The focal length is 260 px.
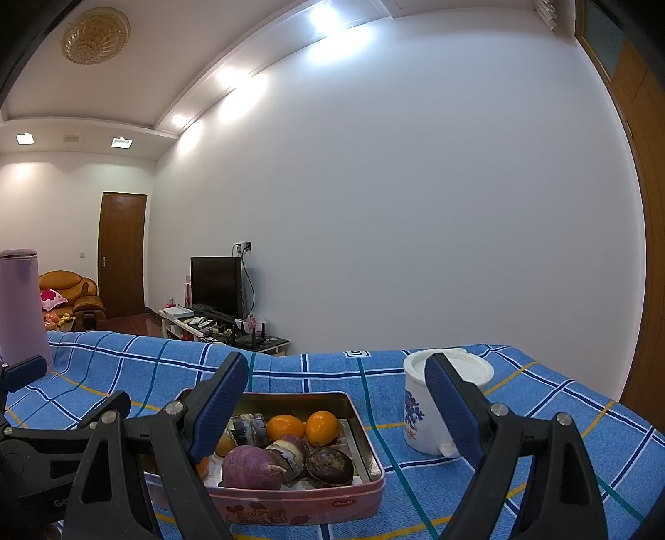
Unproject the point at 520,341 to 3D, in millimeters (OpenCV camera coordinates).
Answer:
(822, 245, 890)

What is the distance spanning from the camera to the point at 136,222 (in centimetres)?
334.8

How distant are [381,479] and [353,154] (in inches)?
57.87

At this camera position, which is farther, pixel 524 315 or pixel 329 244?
pixel 329 244

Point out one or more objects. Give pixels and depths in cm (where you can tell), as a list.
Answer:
- pink tin (299,505)
- purple root (249,467): 15.0 cm
- white lidded mug (420,394): 21.9 cm

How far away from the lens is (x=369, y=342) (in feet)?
4.342

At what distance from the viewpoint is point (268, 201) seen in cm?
170.5

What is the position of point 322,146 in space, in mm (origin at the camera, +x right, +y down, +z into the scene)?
(-79, -870, 1425)

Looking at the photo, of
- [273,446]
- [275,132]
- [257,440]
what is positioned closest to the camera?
[273,446]

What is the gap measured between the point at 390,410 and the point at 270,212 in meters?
1.635

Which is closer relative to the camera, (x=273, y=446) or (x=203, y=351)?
(x=273, y=446)

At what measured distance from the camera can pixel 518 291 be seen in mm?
897

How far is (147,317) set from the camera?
132.07 inches

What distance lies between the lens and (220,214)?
81.23 inches

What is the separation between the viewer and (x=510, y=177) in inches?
34.17

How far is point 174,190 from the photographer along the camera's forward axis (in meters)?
2.782

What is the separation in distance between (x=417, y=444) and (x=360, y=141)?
1.450m

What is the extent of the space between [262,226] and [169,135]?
9.439 ft
